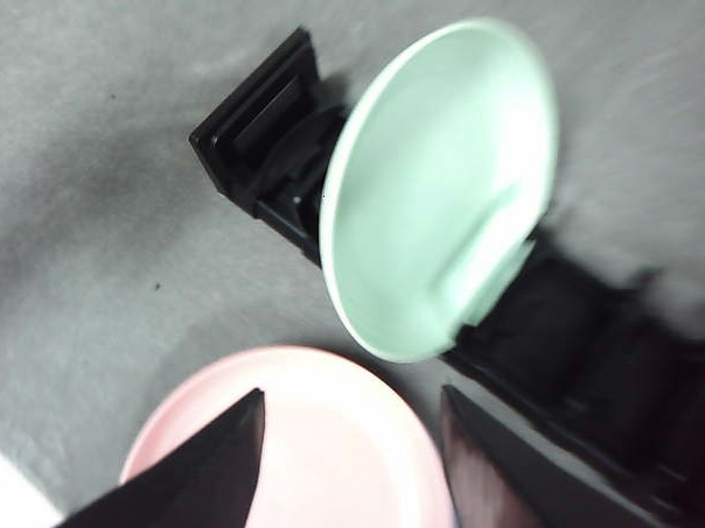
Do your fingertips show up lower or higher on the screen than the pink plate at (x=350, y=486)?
Higher.
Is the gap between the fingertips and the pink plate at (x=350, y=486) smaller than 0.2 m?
No.
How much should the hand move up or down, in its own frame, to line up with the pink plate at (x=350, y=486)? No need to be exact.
Down 0.18 m.
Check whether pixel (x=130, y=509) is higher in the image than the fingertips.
No.
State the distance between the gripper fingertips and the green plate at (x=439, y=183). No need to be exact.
About 0.24 m.
